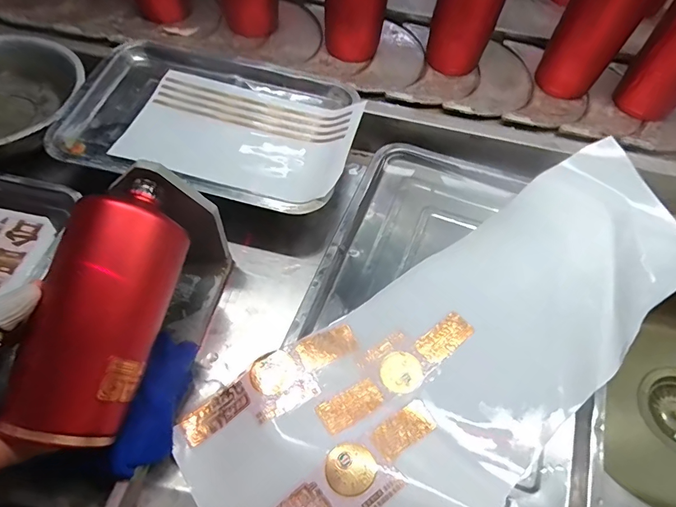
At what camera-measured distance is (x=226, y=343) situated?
394mm

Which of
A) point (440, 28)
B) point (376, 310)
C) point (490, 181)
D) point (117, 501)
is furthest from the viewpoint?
point (440, 28)

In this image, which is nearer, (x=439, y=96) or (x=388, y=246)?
(x=388, y=246)

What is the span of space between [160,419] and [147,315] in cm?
8.2

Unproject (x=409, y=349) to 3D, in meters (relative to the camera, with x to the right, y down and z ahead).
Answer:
(0.070, 0.095, 0.400)

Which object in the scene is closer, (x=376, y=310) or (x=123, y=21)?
(x=376, y=310)

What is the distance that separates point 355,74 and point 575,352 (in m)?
0.445

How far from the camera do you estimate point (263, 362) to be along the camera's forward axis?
0.367 meters

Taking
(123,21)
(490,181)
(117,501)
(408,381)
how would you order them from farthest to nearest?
(123,21) → (490,181) → (408,381) → (117,501)

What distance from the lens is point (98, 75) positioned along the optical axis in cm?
50.0

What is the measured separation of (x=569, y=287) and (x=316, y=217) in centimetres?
28.4

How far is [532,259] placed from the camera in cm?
46.0

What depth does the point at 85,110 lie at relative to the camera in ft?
1.543

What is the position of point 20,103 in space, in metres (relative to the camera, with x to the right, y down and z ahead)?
(-0.400, -0.188, 0.534)

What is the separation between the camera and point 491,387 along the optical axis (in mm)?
400

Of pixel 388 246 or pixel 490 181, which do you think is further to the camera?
pixel 490 181

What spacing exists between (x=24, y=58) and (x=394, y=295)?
0.562 metres

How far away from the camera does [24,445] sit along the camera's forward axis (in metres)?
0.261

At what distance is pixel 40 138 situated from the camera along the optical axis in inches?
18.02

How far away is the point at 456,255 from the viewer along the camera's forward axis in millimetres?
462

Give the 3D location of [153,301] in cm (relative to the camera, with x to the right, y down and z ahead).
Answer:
(-14.1, 3.7, 31.5)

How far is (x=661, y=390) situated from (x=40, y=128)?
2.620ft

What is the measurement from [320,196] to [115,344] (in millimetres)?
222
